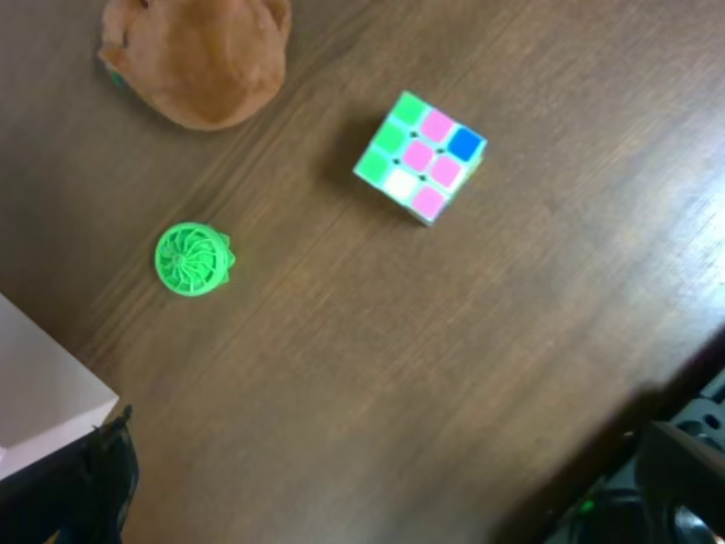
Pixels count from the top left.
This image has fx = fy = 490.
Side to side, the width of the green disc near (194, 259) is about 5 centimeters.
The estimated width of the puzzle cube near (419, 160) is 6 centimeters.
The distance of the green disc near (194, 259) from the brown plush near (194, 50) is about 14 centimeters.
The puzzle cube near (419, 160) is at a depth of 28 centimeters.
The camera is separated from the brown plush near (194, 50) by 28 centimeters.
